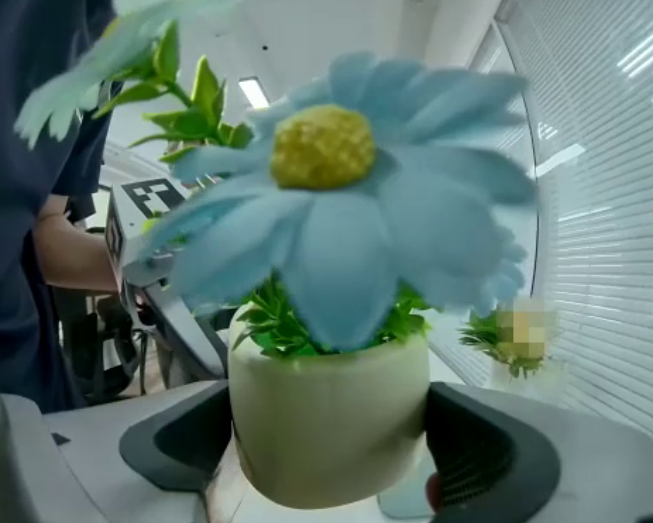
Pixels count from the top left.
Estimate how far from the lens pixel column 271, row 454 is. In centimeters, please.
6.7cm.
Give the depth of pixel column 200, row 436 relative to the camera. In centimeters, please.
It's roughly 6.3cm from the lens.
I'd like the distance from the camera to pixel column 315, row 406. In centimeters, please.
6.4cm from the camera.
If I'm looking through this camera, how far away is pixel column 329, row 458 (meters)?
It's 0.063m away.
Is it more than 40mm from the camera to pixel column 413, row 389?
Yes.
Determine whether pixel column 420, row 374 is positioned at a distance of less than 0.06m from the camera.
No.
